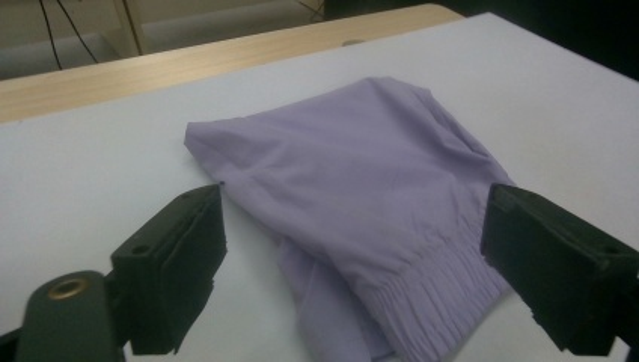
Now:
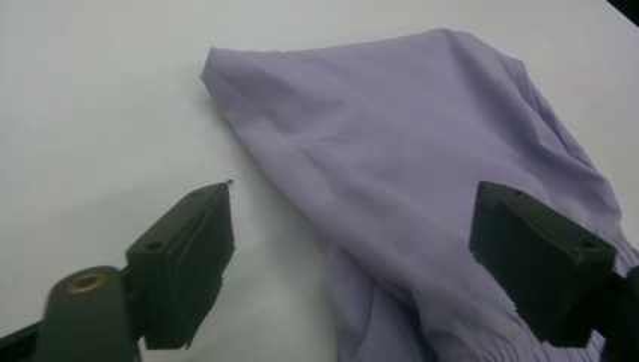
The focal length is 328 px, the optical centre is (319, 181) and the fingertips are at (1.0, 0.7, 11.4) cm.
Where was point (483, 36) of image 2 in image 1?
[401, 76]
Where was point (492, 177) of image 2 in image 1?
[414, 177]
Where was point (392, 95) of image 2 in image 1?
[325, 133]
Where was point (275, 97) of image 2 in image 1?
[234, 146]
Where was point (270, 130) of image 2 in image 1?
[233, 169]
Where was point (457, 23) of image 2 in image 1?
[383, 71]
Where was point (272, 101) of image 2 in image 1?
[232, 150]
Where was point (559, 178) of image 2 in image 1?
[467, 169]
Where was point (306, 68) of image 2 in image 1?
[259, 124]
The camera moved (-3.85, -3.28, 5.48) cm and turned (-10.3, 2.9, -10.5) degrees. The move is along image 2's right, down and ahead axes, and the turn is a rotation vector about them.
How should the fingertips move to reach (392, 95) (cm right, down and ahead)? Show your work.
Same point in image 1: (325, 133)
Lens distortion: small
With the camera's turn undone = (325, 133) rotated by (10.3, -2.9, 10.5) degrees = (323, 71)
Shift in x = 323 - 392 = -69 px
Pixels from centre = 323 - 319 = 4 px
Depth = (focal length × move right - pixels from centre × move ahead) / shift = (328 × (-3.85) - 4 × 5.48) / (-69) = (-1262.8 - 21.92) / (-69) = -1284.72 / (-69) = 18.6 cm
Right of the camera = (x - centre x) × depth / focal length = (392 - 319) × 18.6 / 328 = 4.1 cm
Down from the camera = (y - centre y) × depth / focal length = (95 - 181) × 18.6 / 328 = -4.9 cm
Offset = (right, down, depth) - fingertips = (4.1, -4.9, 18.6) - (1.0, 0.7, 11.4) = (3.1, -5.6, 7.2) cm
If I closed now, would that point be between the fingertips? no
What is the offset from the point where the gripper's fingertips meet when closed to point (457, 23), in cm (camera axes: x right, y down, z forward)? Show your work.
Same point in image 1: (383, 71)
Lens distortion: small
With the camera's turn undone = (383, 71) rotated by (10.3, -2.9, 10.5) degrees = (396, 16)
Shift in x = 396 - 457 = -61 px
Pixels from centre = 396 - 319 = 77 px
Depth = (focal length × move right - pixels from centre × move ahead) / shift = (328 × (-3.85) - 77 × 5.48) / (-61) = (-1262.8 - 421.96) / (-61) = -1684.76 / (-61) = 27.6 cm
Right of the camera = (x - centre x) × depth / focal length = (457 - 319) × 27.6 / 328 = 11.6 cm
Down from the camera = (y - centre y) × depth / focal length = (23 - 181) × 27.6 / 328 = -13.3 cm
Offset = (right, down, depth) - fingertips = (11.6, -13.3, 27.6) - (1.0, 0.7, 11.4) = (10.6, -14.0, 16.2) cm
If I closed now, would that point be between the fingertips? no
